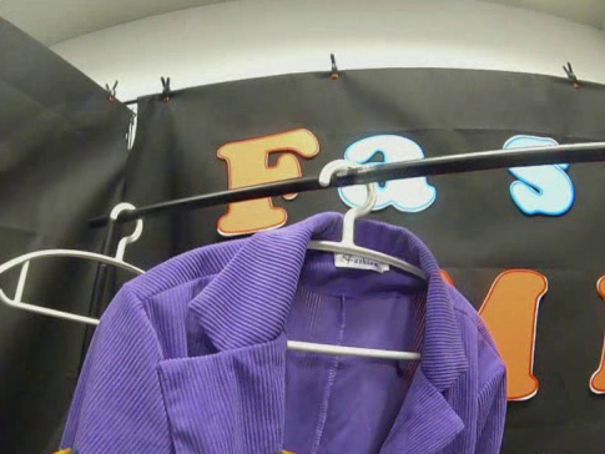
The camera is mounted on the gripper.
Distance of the surface at (247,61) from the lens in meters? Return JSON.
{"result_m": 1.89}
Is there a black rail in view? Return JSON.
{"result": true}
How far back from the lens is the surface at (72,41) in meters? Return JSON.
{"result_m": 2.34}
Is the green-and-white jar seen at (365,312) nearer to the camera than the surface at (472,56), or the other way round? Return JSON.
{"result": null}
